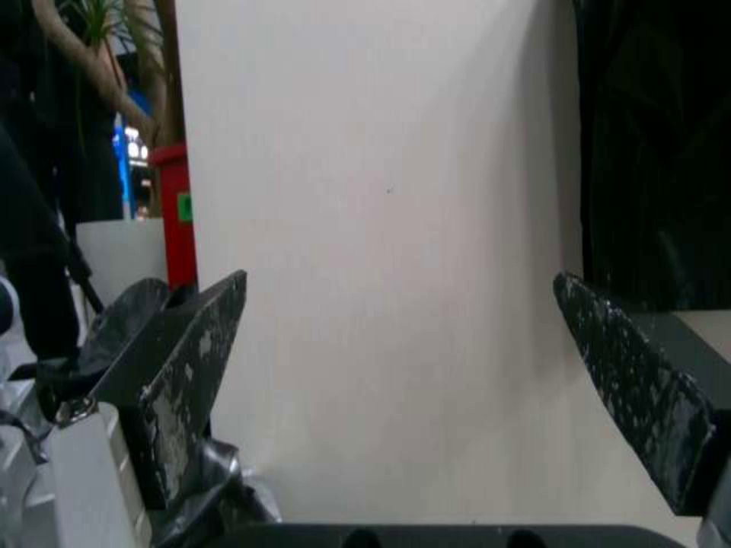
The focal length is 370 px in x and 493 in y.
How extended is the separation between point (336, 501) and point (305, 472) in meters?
0.05

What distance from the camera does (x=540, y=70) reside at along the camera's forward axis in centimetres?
40.3

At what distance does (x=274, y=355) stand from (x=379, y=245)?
185mm

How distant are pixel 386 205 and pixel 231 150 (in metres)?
0.22

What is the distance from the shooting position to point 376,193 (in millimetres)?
456

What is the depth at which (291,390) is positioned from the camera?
0.51 meters

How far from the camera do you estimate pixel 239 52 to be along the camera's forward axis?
1.582 ft

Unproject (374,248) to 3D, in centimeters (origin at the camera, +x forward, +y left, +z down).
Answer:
(46.3, -1.2, -2.3)

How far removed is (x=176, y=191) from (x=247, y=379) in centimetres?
32.9

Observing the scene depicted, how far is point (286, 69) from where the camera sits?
1.538 ft

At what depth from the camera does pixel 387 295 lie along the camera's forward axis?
18.31 inches

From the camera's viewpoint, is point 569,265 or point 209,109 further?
point 209,109

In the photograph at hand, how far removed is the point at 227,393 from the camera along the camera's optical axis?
529 millimetres

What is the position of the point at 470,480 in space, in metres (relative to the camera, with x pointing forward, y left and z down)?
(0.465, -0.133, 0.196)

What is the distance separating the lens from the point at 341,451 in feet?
1.64

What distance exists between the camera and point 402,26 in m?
0.43

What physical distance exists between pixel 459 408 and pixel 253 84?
15.93 inches

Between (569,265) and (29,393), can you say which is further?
(29,393)

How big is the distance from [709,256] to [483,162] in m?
0.23

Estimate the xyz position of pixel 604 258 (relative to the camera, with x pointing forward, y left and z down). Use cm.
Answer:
(33.8, -22.0, -1.0)
